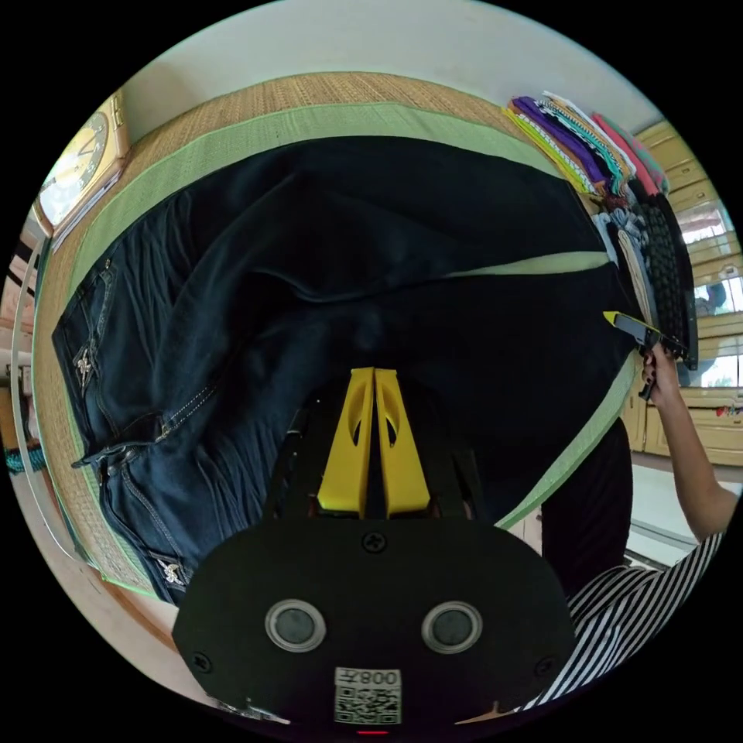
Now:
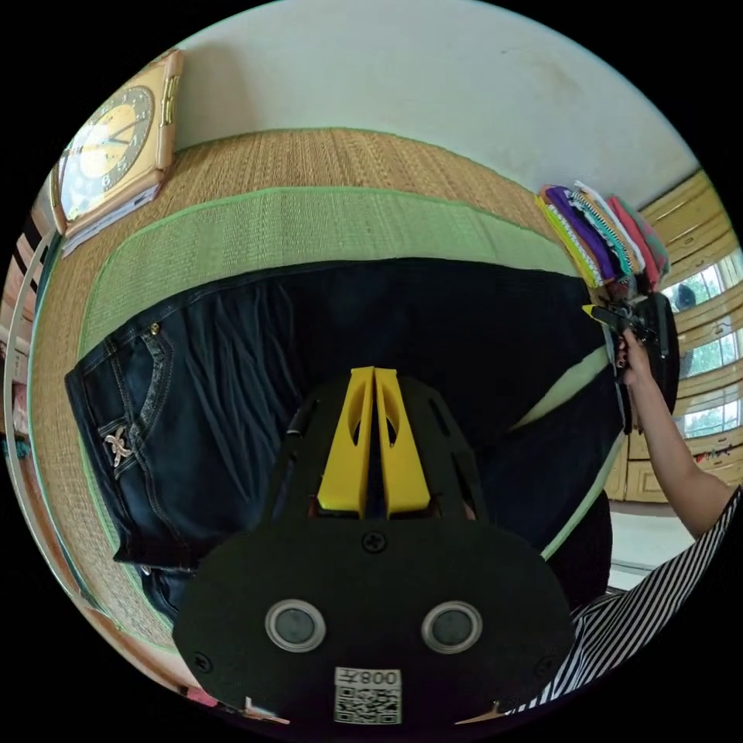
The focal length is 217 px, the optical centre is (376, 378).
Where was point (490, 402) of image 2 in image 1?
[411, 250]
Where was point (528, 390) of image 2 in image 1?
[478, 249]
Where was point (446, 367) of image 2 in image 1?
[342, 215]
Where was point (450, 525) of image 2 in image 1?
on the gripper
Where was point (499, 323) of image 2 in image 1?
[426, 181]
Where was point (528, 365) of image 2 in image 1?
[475, 224]
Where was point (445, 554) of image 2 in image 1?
on the gripper
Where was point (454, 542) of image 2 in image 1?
on the gripper
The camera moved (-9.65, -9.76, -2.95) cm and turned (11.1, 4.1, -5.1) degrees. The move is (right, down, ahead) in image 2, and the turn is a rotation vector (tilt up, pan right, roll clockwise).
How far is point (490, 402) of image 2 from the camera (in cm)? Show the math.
Same point in image 1: (411, 250)
Lens distortion: too large to triangulate
Depth ~ 21.3 cm
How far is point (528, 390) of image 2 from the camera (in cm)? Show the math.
Same point in image 1: (478, 249)
Lens distortion: too large to triangulate
Depth ~ 23.9 cm
